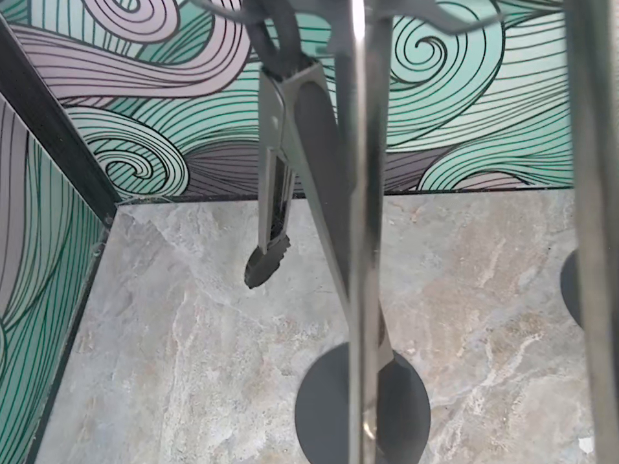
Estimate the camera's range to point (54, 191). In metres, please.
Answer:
The depth is 0.588 m.
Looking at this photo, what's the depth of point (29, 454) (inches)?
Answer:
About 20.3 in from the camera.
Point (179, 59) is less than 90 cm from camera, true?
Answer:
yes
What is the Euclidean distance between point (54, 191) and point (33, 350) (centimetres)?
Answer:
I'd say 18.5 cm.
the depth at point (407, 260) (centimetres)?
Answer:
Its depth is about 54.6 cm.
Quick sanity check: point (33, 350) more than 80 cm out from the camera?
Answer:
no
